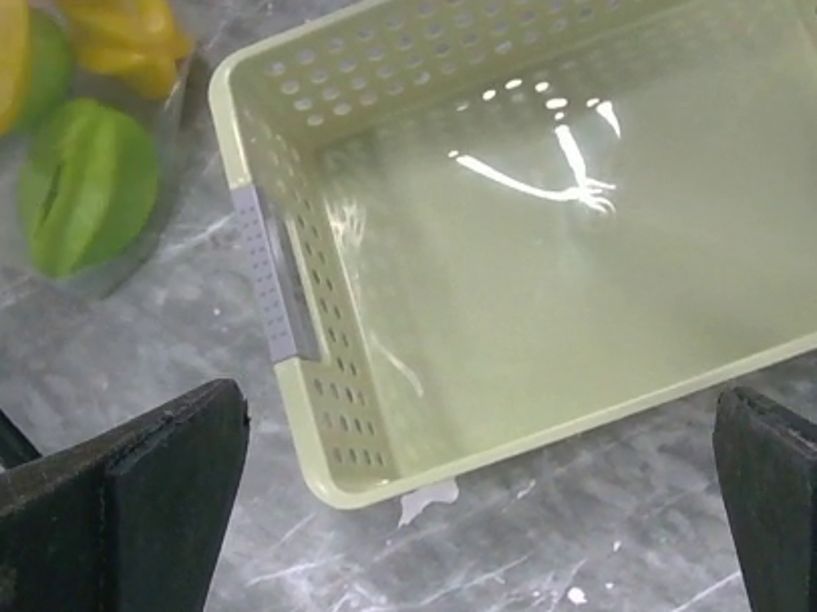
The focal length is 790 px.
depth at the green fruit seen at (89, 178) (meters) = 0.39
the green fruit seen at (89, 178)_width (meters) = 0.07
